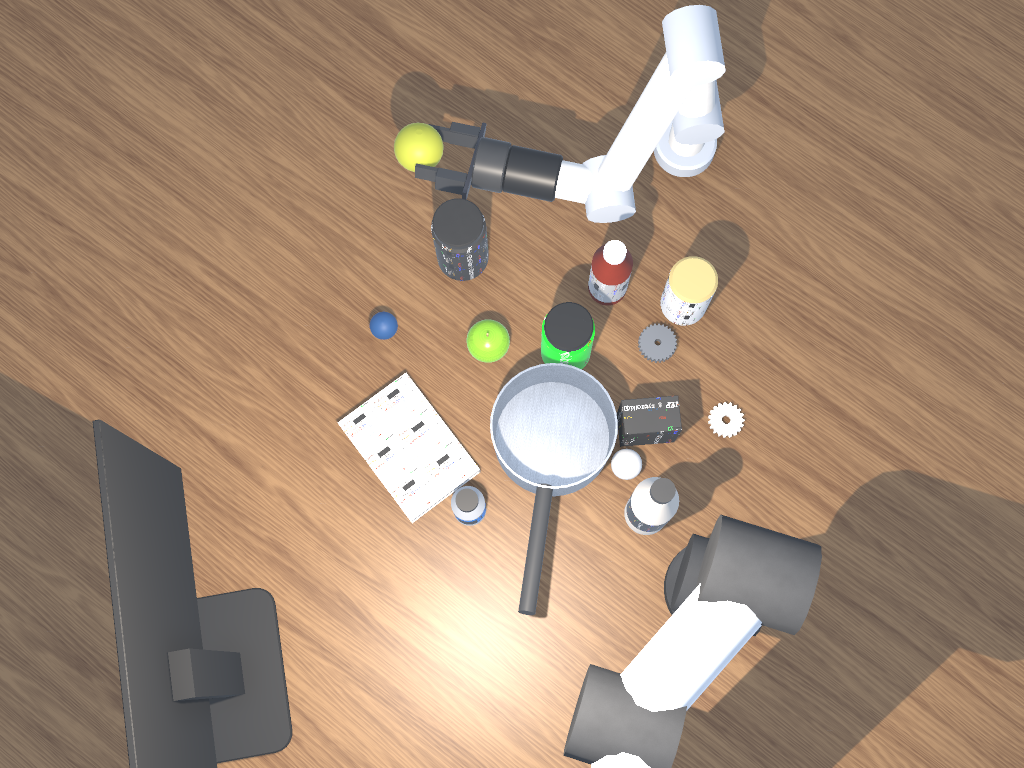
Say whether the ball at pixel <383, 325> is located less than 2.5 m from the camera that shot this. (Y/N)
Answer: Y.
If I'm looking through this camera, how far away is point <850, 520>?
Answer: 1.79 m.
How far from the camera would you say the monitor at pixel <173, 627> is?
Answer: 1.53 m.
